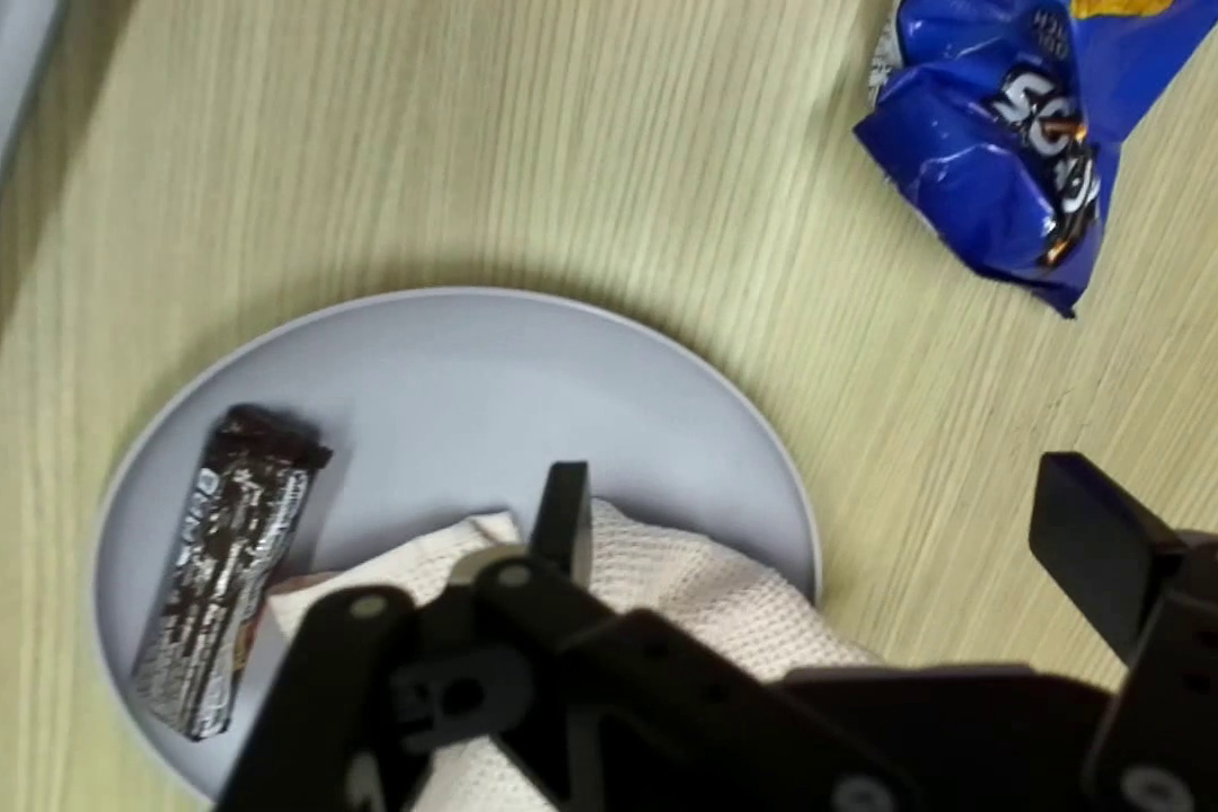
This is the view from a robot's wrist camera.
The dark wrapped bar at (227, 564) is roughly 0.032 metres across.
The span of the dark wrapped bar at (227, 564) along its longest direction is 0.117 metres.
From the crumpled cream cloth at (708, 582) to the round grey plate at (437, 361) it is 0.128 metres.
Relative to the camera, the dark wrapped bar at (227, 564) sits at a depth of 0.271 metres.
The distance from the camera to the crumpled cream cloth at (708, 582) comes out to 0.308 metres.
